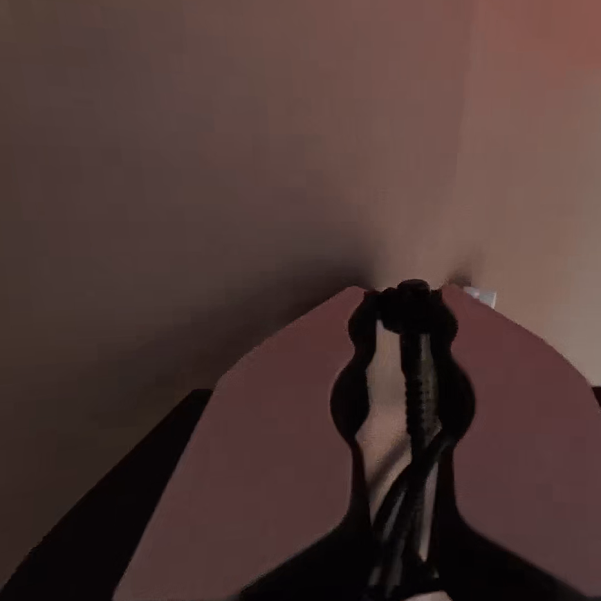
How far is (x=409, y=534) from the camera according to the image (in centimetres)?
14.5

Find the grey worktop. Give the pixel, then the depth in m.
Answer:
(106, 23), 0.115 m

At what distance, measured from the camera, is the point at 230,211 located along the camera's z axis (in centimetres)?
12.9

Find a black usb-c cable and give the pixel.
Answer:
(418, 375)

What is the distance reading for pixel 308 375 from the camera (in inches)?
3.97

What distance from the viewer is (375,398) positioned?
5.95 inches

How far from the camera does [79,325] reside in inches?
4.62

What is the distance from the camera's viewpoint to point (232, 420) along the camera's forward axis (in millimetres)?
93

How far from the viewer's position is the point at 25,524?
11.6 centimetres

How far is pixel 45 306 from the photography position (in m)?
0.115
